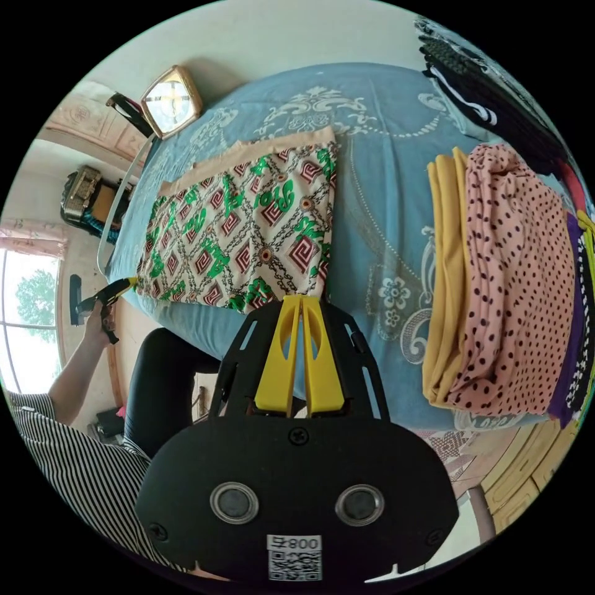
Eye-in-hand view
Could you figure out which of the surface at (398,236) and the surface at (224,161) is farther away?
surface at (224,161)
So how far away from us is the surface at (361,250) in this picture? Give it in m. Digits only.
0.235
Of the surface at (223,312) and the surface at (191,191), which sits deeper in the scene?
surface at (191,191)
Measure the straight-line distance from the surface at (224,161) to the surface at (191,191). Give it in m. Digits only.
0.131
Is the surface at (365,174) less than 0.1m from the camera?
No
I want to know how far the surface at (143,300) is from the camera. Give it in m. Digits only.
0.431
Give the 3D distance separating the surface at (143,300) and the surface at (398,236). Give it in m. Digits only.
0.695
